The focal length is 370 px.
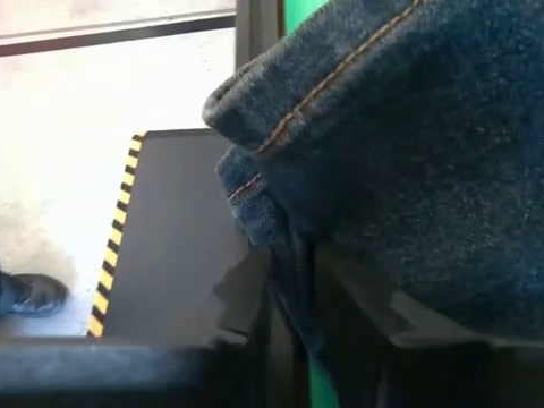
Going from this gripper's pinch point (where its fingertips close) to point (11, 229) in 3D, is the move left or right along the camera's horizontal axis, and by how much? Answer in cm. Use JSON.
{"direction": "left", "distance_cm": 70.9}

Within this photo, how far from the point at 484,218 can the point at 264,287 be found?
59 mm

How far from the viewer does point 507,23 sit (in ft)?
0.246

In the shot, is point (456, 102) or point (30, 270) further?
point (30, 270)

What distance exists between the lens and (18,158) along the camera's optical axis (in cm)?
105.3

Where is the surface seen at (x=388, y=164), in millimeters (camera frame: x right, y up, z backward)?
(28, 9, -91)

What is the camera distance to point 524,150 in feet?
0.287

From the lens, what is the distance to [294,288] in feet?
0.325

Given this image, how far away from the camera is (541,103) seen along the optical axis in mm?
82

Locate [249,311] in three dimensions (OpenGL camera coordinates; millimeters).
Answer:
(-4, -19, -65)

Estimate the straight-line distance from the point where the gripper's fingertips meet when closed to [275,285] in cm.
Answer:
1.1

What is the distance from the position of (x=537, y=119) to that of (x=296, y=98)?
5.5 cm

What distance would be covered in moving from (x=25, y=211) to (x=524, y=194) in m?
1.158

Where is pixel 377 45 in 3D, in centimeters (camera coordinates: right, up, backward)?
(2.2, 3.2, -7.6)

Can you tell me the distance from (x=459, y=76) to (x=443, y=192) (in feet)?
0.090

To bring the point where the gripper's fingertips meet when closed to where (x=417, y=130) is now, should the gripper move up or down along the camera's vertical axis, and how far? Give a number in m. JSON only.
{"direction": "up", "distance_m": 0.036}

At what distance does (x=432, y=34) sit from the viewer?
0.075 m

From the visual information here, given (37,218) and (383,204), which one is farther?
(37,218)

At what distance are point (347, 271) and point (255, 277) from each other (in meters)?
0.021

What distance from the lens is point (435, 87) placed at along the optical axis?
81 mm

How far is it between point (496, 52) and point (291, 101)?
0.043 m

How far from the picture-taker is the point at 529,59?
0.078 metres

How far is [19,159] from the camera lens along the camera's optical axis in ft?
3.450

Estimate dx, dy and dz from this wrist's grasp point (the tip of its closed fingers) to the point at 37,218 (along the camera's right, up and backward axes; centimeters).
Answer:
(-64.5, -2.0, -86.2)

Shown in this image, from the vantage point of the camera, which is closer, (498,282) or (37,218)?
(498,282)
